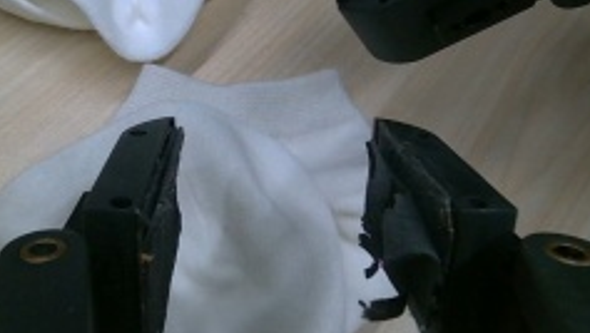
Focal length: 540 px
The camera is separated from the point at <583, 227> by 168 millimetres.
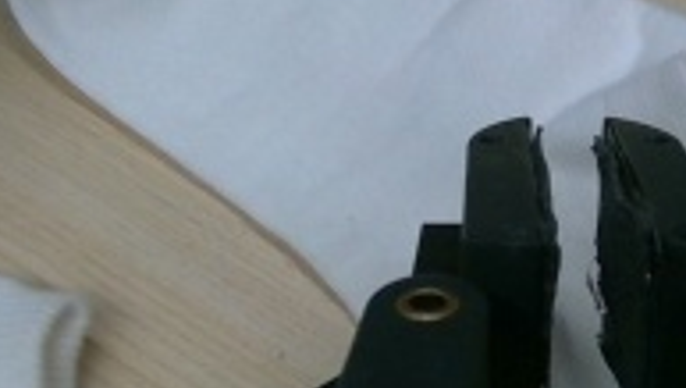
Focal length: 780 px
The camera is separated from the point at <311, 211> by 148 millimetres.
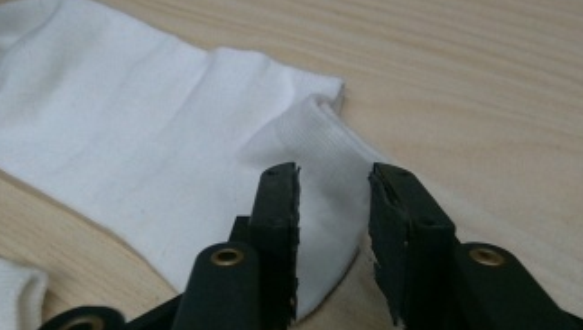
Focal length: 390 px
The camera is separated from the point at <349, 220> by 102 millimetres.
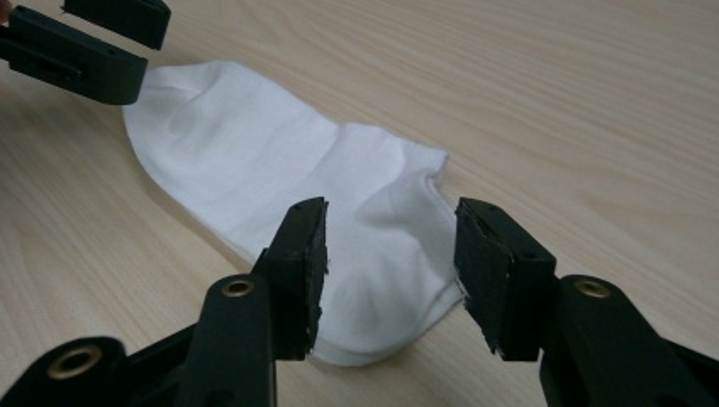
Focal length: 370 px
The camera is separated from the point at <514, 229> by 77 millimetres.
